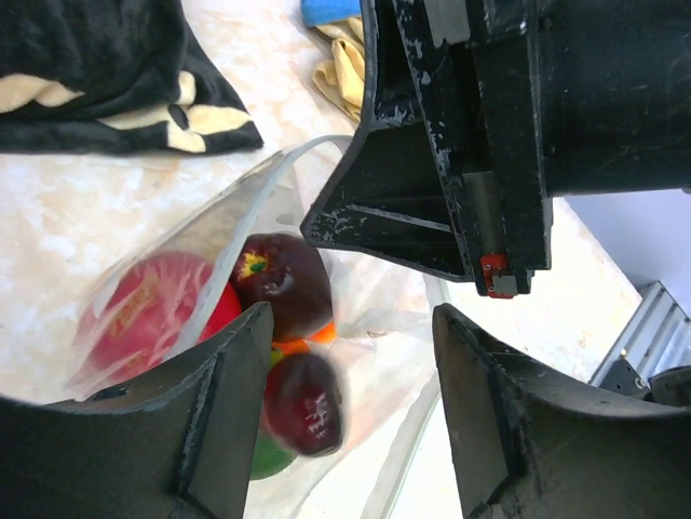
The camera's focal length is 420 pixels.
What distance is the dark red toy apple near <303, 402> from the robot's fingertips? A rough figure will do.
7 centimetres
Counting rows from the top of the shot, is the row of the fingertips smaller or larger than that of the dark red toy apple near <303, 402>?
smaller
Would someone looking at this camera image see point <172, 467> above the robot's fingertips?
no
